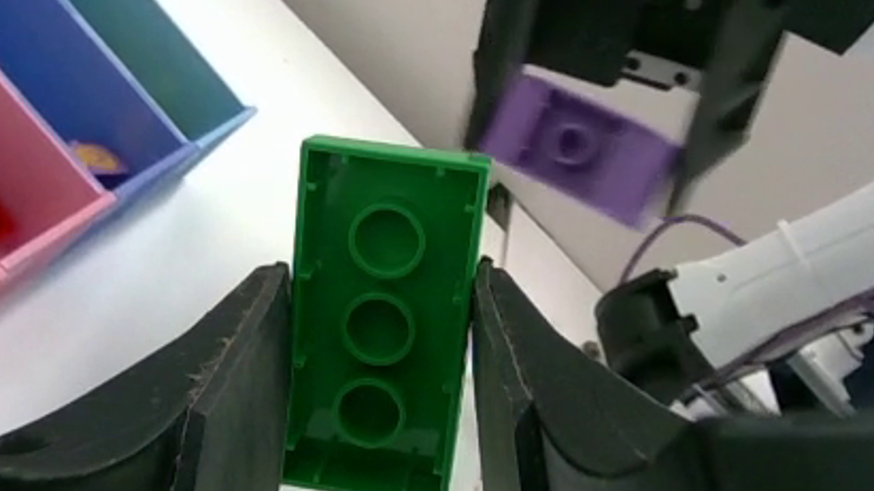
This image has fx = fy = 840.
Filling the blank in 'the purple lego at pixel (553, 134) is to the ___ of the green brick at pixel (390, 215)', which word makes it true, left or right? Right.
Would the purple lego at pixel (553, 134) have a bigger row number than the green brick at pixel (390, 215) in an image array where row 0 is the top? No.
